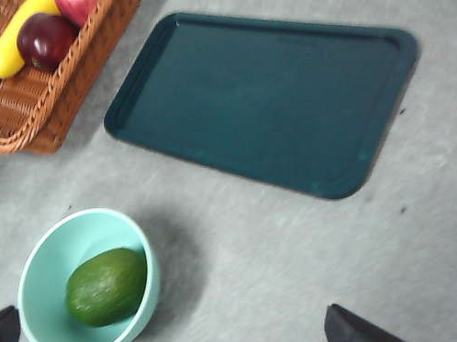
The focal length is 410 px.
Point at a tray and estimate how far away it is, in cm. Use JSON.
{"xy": [266, 96], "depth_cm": 37.8}
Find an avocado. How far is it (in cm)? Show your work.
Position in the image: (107, 287)
Edges: (101, 253), (113, 323)
Apparent size = √((113 − 101)² + (323 − 253)²) = 71 px
True size ≈ 5.7 cm
Distance = focal length × true size / apparent size = 410 × 5.7 / 71 = 32.9 cm
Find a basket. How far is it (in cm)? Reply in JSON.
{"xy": [10, 110], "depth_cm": 50.8}
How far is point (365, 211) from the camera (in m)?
0.309
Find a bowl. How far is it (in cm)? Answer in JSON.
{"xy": [50, 293], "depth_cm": 35.4}
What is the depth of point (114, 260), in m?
0.334
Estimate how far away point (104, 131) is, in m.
0.447
